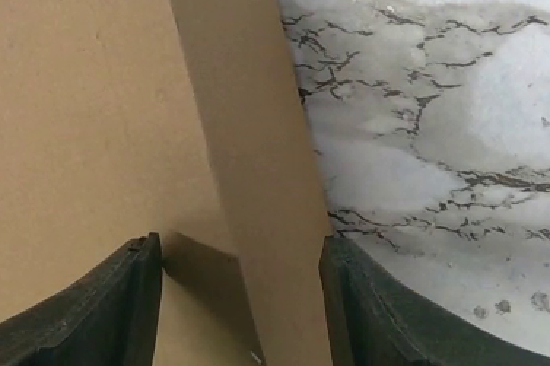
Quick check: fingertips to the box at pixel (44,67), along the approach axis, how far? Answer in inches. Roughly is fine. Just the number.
2
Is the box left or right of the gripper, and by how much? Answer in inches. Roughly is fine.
2 left
